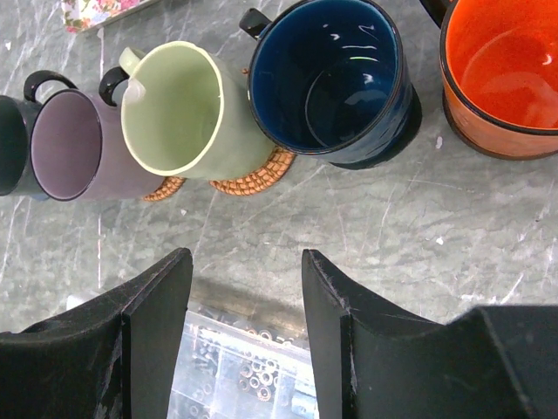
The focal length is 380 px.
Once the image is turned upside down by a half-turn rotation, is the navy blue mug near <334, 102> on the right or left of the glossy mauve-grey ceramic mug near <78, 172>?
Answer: left
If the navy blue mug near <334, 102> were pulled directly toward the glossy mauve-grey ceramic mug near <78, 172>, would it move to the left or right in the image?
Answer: left
